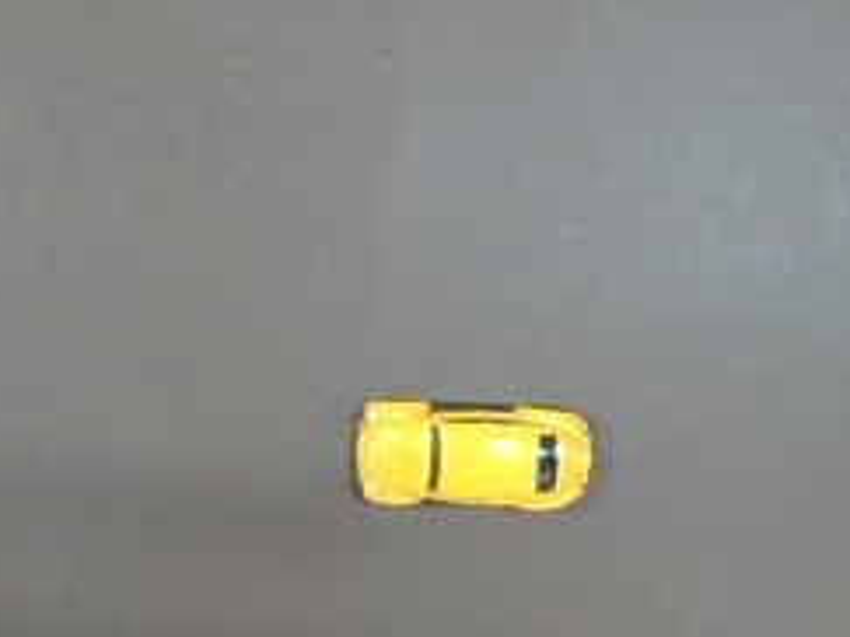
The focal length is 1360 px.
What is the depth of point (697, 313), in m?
0.611
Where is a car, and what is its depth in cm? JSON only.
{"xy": [470, 456], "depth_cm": 58.7}
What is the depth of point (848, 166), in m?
0.600
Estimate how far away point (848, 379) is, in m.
0.613
